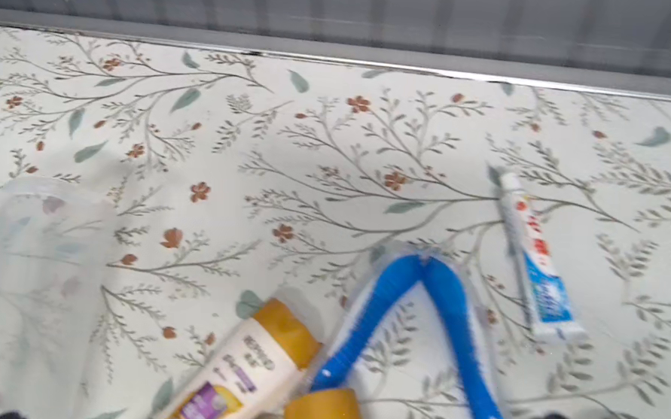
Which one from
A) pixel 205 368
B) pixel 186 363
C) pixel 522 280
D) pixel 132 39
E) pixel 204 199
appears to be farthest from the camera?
pixel 132 39

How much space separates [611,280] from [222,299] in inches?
9.93

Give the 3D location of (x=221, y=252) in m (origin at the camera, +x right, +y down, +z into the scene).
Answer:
(-0.083, 0.027, 0.359)

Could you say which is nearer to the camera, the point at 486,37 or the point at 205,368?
the point at 205,368

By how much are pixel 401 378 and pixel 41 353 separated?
9.04 inches

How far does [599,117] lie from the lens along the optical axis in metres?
0.42

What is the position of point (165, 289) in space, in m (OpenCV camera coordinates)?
(-0.119, 0.050, 0.345)

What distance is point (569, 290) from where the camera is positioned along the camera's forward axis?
1.135 feet

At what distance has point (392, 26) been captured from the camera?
45.3 cm

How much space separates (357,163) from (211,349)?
16.7 cm

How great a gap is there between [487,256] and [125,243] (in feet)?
0.84

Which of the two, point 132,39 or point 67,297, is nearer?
point 67,297

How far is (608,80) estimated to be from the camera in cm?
44.2

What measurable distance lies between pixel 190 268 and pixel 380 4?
264mm

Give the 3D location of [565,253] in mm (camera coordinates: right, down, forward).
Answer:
(150, 25, 360)

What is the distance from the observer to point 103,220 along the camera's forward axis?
0.37m

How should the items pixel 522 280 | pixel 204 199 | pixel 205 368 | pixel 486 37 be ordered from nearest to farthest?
pixel 205 368 → pixel 522 280 → pixel 204 199 → pixel 486 37

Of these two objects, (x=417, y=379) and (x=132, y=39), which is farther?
(x=132, y=39)

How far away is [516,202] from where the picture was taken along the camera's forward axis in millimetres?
359

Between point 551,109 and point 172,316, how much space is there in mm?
328

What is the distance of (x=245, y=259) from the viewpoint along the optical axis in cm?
35.6

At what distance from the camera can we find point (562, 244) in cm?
36.3

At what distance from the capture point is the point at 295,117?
16.60 inches
